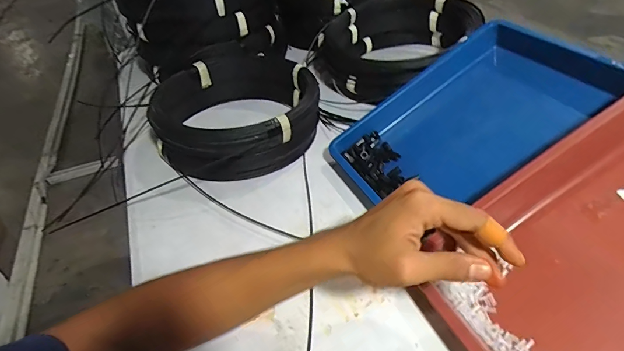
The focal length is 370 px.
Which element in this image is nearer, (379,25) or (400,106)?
(400,106)

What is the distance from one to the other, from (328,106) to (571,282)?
1.401 ft

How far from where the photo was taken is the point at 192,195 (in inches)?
20.66

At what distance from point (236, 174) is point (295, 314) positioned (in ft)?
0.773

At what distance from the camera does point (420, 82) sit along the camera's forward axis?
55.2 centimetres

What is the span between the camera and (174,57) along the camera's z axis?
688 mm

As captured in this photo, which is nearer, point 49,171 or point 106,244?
point 106,244

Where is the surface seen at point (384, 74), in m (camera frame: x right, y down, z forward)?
(0.126, -0.175, 0.645)

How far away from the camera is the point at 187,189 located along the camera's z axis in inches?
21.07

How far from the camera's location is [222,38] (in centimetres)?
70.4

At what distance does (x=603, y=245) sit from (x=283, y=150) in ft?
1.262

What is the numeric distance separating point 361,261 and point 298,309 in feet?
0.467

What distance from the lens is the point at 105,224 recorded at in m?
1.407

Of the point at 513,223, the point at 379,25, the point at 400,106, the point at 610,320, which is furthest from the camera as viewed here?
the point at 379,25

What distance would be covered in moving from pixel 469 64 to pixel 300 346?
1.518 ft

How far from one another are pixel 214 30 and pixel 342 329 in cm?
56.8

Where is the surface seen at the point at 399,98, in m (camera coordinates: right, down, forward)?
(0.130, -0.115, 0.551)

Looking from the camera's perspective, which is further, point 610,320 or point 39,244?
point 39,244

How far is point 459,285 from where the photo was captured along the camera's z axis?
37.7 cm

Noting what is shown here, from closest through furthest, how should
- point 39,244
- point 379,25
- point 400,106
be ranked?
point 400,106
point 379,25
point 39,244

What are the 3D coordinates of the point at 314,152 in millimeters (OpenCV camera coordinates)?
(3, -37, 596)

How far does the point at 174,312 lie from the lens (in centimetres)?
29.4

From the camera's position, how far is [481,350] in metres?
0.335
